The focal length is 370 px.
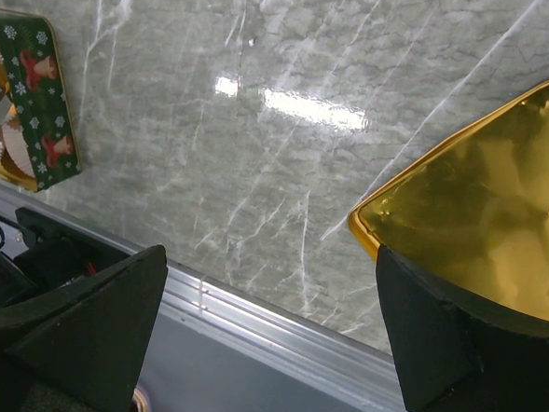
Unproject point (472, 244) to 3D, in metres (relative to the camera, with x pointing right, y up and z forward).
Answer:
(0.150, -0.029, 0.273)

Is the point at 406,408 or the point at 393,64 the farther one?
the point at 393,64

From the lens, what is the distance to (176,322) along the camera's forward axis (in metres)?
0.488

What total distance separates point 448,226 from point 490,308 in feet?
0.684

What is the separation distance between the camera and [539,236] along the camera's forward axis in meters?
0.251

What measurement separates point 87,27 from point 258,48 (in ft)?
0.577

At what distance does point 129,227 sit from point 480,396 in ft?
1.421

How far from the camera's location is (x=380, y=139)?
10.65 inches

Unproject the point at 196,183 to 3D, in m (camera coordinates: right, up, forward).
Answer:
(-0.078, 0.023, 0.366)

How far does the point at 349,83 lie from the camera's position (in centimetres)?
26.2

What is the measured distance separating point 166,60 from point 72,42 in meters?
0.111

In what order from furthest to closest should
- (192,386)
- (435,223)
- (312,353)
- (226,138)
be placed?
1. (192,386)
2. (312,353)
3. (226,138)
4. (435,223)

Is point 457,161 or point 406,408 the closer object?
point 406,408

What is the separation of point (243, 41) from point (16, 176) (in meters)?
0.322

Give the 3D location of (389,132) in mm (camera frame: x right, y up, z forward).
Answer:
(84, 53, 266)

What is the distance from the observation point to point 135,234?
17.52 inches

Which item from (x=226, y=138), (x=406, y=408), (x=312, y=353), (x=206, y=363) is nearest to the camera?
(x=406, y=408)

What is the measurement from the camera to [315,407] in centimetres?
44.5

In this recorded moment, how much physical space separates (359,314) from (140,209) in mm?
265

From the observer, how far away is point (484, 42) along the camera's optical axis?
0.218m

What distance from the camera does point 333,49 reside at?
0.257m

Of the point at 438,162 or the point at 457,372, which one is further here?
the point at 438,162

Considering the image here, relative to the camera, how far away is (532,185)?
0.783 feet
